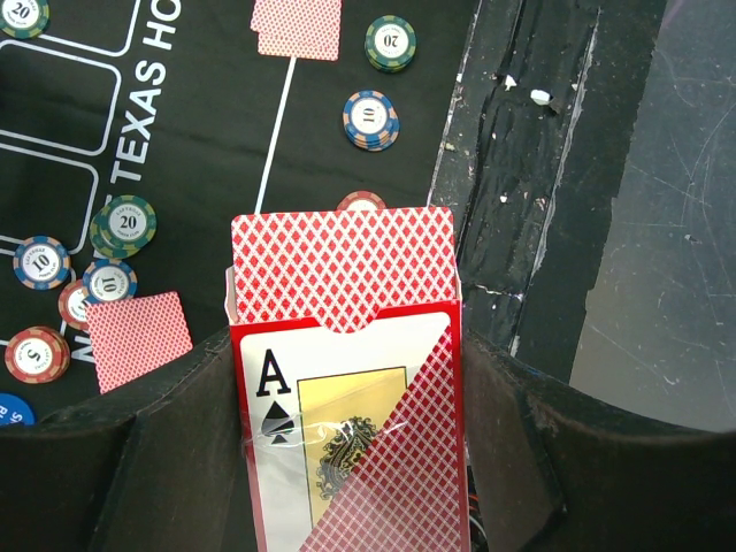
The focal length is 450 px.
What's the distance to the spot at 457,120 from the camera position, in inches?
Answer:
14.6in
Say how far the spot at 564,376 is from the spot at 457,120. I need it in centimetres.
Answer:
23.4cm
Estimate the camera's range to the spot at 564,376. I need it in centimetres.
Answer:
38.1cm
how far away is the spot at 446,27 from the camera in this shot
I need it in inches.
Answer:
14.4in
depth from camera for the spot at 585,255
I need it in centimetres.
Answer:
38.0cm
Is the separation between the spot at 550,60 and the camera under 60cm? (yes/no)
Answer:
yes
